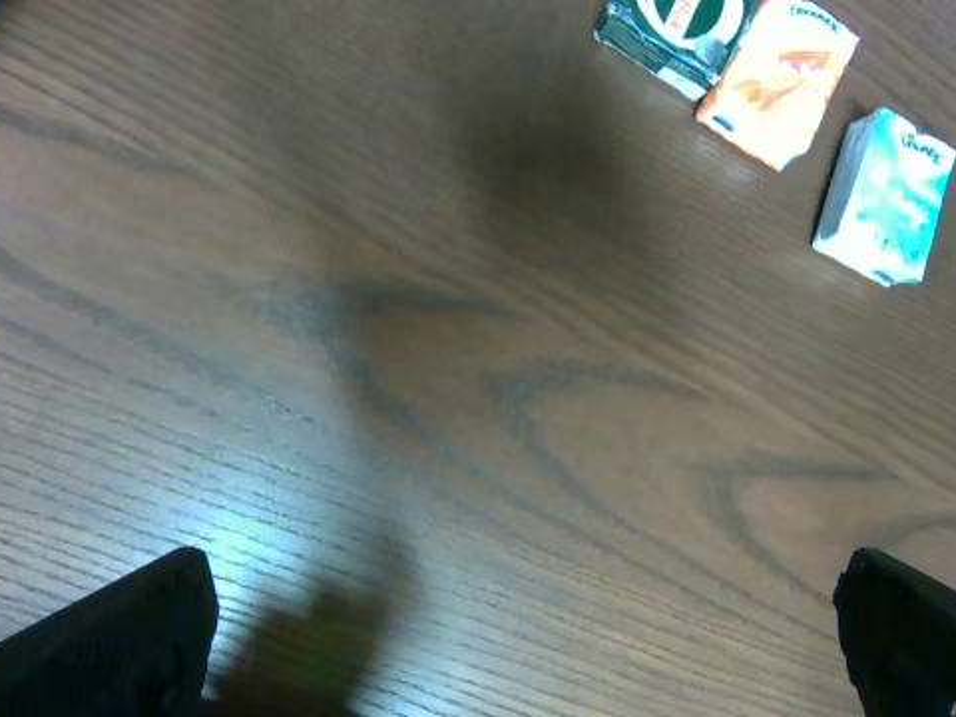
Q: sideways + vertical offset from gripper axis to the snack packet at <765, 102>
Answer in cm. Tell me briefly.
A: It's 11.5 centimetres to the right and 4.8 centimetres up.
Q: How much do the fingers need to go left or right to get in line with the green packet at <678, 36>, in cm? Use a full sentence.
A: To be in line with the green packet at <678, 36>, the fingertips should slide 7.2 centimetres to the right.
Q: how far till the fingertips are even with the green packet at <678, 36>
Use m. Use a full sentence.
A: Counting only the direction the gripper points, the green packet at <678, 36> is ahead of the jaw tips by 0.254 metres.
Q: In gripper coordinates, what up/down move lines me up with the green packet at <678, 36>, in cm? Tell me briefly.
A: It's 7.6 centimetres up.
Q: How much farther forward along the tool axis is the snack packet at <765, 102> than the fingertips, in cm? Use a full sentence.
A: Moving straight along its axis, the tool tip reaches the level of the snack packet at <765, 102> after 25.2 centimetres.
